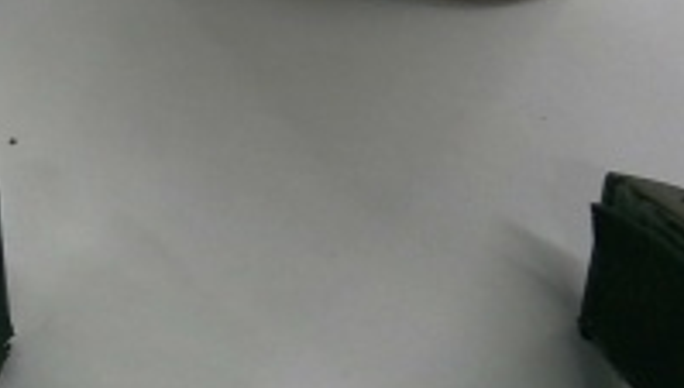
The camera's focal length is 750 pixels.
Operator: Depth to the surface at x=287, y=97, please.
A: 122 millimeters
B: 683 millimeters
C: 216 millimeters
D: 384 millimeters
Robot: A: 122 millimeters
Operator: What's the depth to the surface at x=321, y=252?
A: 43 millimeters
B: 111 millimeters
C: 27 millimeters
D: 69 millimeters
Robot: B: 111 millimeters
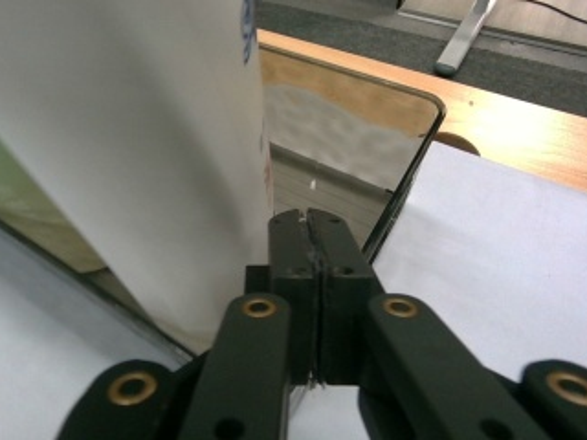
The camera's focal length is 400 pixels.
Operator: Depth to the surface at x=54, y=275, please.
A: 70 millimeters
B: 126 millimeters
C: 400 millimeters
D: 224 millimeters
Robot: D: 224 millimeters
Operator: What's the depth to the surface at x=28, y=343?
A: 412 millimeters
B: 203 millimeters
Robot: B: 203 millimeters
